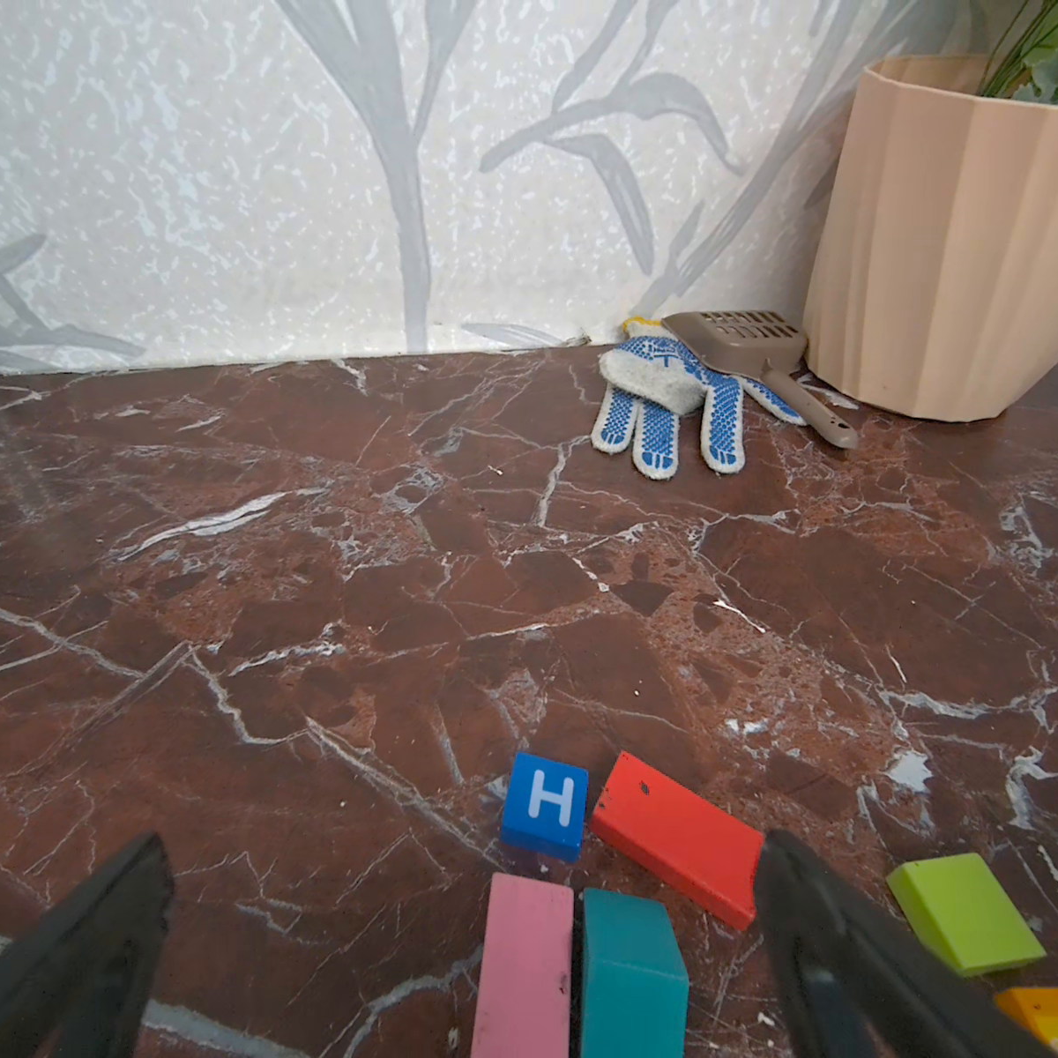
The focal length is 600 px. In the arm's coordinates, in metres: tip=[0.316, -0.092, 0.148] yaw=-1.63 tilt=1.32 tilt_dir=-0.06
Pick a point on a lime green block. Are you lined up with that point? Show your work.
Lime green block: at (964, 920)
Going straight down, the gripper lands: below the picture
Offset right in the picture ≈ 0.173 m
Offset up in the picture ≈ 0.031 m
Picture right, in the arm's axes = (cos(yaw), sin(yaw)) = (cos(-1.63), sin(-1.63)) = (-0.059, -0.998)
Picture up, in the arm's axes = (-sin(yaw), cos(yaw)) = (0.998, -0.059)
Move = offset right × picture right + offset up × picture up = 0.173 × (-0.059, -0.998) + 0.031 × (0.998, -0.059) = (0.021, -0.174) m
Goal = tip + move = (0.316, -0.092) + (0.021, -0.174) = (0.337, -0.266) m
Distance to move = √(0.021² + (-0.174)²) = 0.175 m
Lined up (within 0.02 m)? 0.175 ≥ 0.02, so no
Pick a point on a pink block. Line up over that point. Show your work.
Pink block: at (517, 1016)
Going straight down, the gripper lands: below the picture
Offset right in the picture ≈ 0.021 m
Offset up in the picture ≈ 0.008 m
Picture right, in the arm's axes = (cos(yaw), sin(yaw)) = (cos(-1.63), sin(-1.63)) = (-0.059, -0.998)
Picture up, in the arm's axes = (-sin(yaw), cos(yaw)) = (0.998, -0.059)
Move = offset right × picture right + offset up × picture up = 0.021 × (-0.059, -0.998) + 0.008 × (0.998, -0.059) = (0.007, -0.021) m
Goal = tip + move = (0.316, -0.092) + (0.007, -0.021) = (0.323, -0.113) m
Distance to move = √(0.007² + (-0.021)²) = 0.022 m
Lined up to begin with (within 0.02 m)? 0.022 ≥ 0.02, so no
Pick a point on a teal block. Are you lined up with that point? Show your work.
Teal block: at (635, 986)
Going straight down, the gripper lands: below the picture
Offset right in the picture ≈ 0.055 m
Offset up in the picture ≈ 0.012 m
Picture right, in the arm's axes = (cos(yaw), sin(yaw)) = (cos(-1.63), sin(-1.63)) = (-0.059, -0.998)
Picture up, in the arm's axes = (-sin(yaw), cos(yaw)) = (0.998, -0.059)
Move = offset right × picture right + offset up × picture up = 0.055 × (-0.059, -0.998) + 0.012 × (0.998, -0.059) = (0.009, -0.056) m
Goal = tip + move = (0.316, -0.092) + (0.009, -0.056) = (0.325, -0.148) m
Distance to move = √(0.009² + (-0.056)²) = 0.057 m
Lined up (within 0.02 m)? 0.057 ≥ 0.02, so no
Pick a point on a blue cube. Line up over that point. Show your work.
Blue cube: at (547, 787)
Going straight down, the gripper lands: below the picture
Offset right in the picture ≈ 0.037 m
Offset up in the picture ≈ 0.075 m
Picture right, in the arm's axes = (cos(yaw), sin(yaw)) = (cos(-1.63), sin(-1.63)) = (-0.059, -0.998)
Picture up, in the arm's axes = (-sin(yaw), cos(yaw)) = (0.998, -0.059)
Move = offset right × picture right + offset up × picture up = 0.037 × (-0.059, -0.998) + 0.075 × (0.998, -0.059) = (0.073, -0.041) m
Goal = tip + move = (0.316, -0.092) + (0.073, -0.041) = (0.389, -0.133) m
Distance to move = √(0.073² + (-0.041)²) = 0.084 m
Lined up to begin with (within 0.02 m)? 0.084 ≥ 0.02, so no
